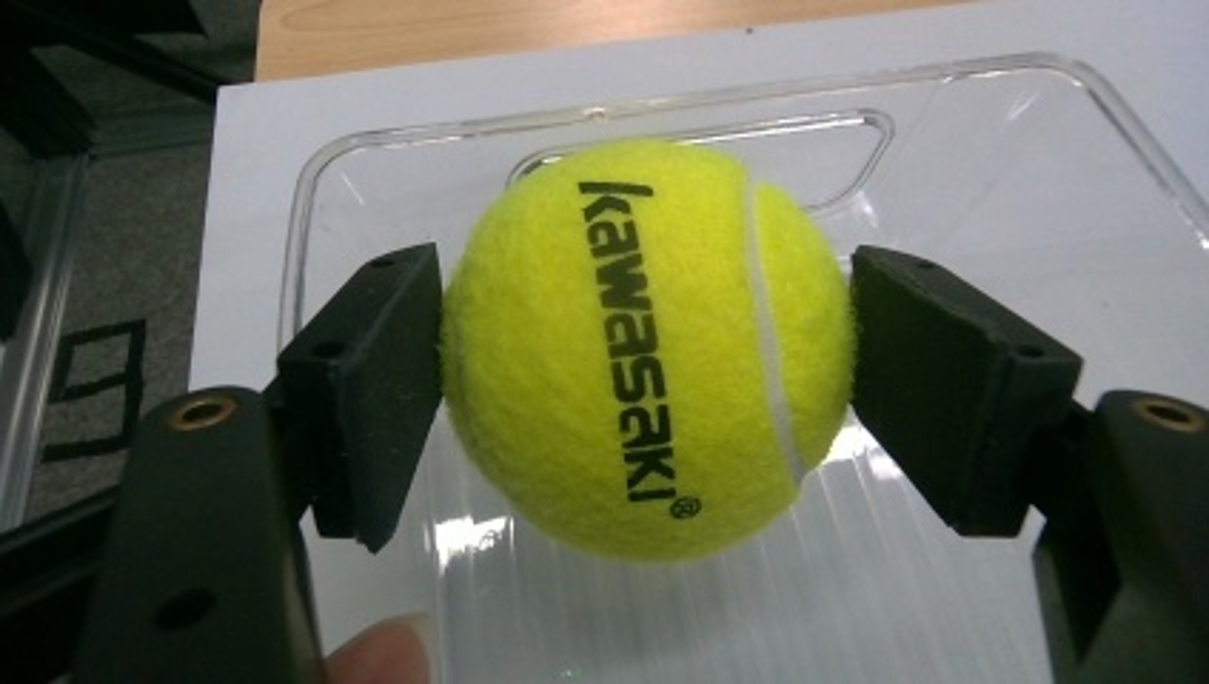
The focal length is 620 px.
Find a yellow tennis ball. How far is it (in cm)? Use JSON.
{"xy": [648, 332], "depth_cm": 6.8}
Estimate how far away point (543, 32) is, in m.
0.275
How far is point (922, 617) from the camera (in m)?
0.150
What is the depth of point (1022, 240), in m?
0.200
